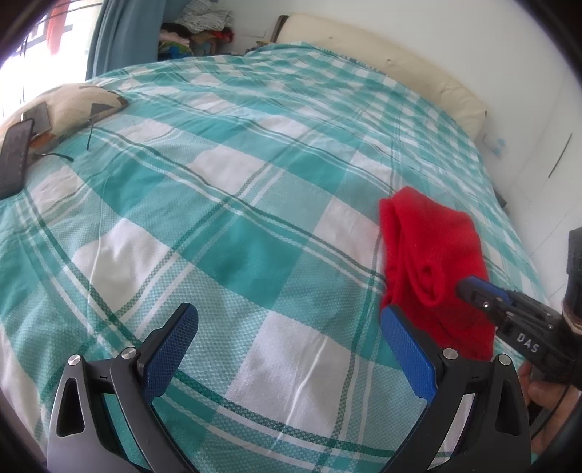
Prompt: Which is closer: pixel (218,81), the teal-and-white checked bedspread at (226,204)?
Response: the teal-and-white checked bedspread at (226,204)

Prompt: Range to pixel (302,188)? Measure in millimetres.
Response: 266 millimetres

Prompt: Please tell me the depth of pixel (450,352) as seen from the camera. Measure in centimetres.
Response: 6.1 centimetres

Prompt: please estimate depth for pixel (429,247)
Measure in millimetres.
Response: 219 millimetres

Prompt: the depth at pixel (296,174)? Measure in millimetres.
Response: 280 millimetres

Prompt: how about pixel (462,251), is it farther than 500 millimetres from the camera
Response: no

